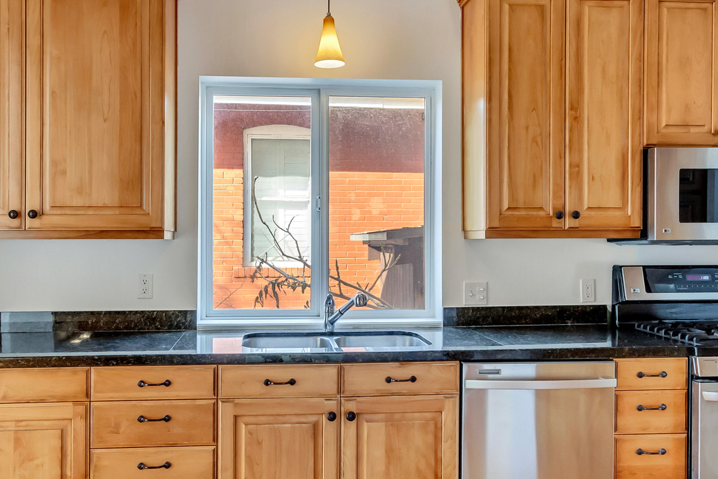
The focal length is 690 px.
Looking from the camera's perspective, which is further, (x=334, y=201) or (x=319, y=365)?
(x=334, y=201)

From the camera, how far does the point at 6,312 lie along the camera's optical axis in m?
2.89

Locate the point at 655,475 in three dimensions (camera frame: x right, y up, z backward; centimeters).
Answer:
(113, -90, -269)

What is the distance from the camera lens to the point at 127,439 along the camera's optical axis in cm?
240

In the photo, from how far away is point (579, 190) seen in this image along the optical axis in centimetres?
291

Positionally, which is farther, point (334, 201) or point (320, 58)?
point (334, 201)

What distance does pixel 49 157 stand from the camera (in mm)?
2583

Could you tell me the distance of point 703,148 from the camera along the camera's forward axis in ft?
9.66

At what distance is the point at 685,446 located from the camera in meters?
2.70

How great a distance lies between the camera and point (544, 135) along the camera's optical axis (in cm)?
288

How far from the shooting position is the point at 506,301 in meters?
3.22

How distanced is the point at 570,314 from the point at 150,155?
2.01m

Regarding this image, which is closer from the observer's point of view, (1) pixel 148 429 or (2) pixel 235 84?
(1) pixel 148 429

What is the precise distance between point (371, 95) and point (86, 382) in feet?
5.68

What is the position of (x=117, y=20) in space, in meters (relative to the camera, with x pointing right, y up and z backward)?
(-0.94, 0.85, -2.62)

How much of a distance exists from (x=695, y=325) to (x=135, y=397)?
8.04ft

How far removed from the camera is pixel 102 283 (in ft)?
9.71

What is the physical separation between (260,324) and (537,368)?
1.21 meters

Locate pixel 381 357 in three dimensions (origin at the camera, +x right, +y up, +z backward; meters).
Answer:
(0.08, -0.43, -2.53)

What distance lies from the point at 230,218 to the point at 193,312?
0.45 m

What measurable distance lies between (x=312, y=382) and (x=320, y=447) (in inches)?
9.4
